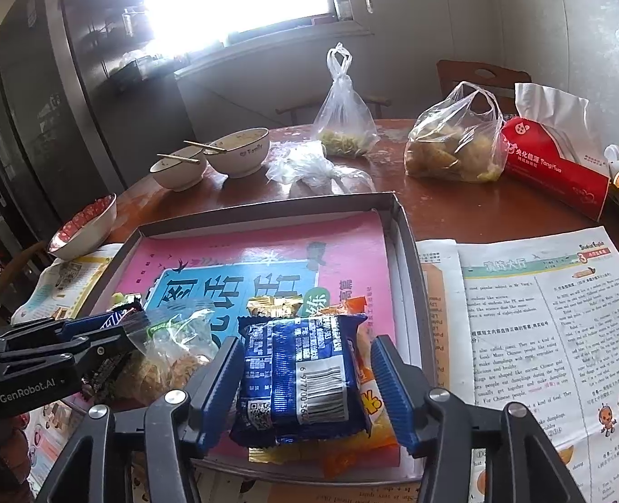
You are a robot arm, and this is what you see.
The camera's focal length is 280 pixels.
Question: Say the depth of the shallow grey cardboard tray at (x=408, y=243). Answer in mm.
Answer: approx. 200 mm

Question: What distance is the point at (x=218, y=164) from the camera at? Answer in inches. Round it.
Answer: approx. 16 in

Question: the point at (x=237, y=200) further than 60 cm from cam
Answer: no

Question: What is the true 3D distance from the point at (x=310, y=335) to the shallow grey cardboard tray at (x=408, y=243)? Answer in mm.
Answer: approx. 114 mm

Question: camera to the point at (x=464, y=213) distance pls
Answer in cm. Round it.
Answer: approx. 27 cm

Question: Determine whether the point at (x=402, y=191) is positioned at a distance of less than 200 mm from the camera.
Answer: no

